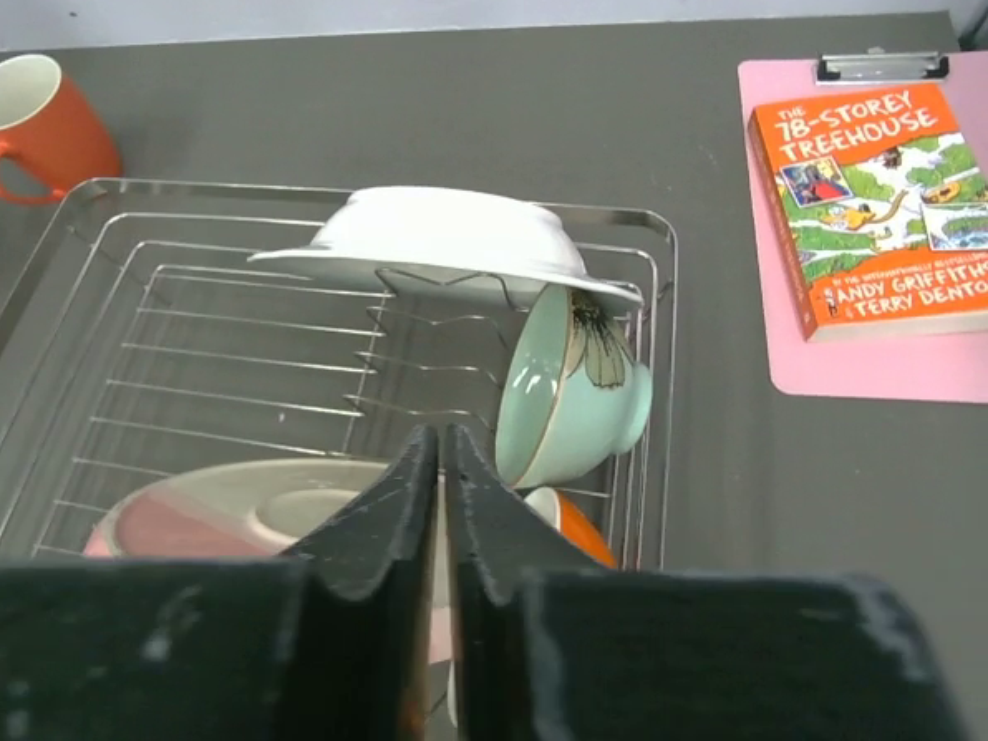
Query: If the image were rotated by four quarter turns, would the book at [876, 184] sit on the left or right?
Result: right
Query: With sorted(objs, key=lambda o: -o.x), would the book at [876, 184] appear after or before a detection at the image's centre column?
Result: before
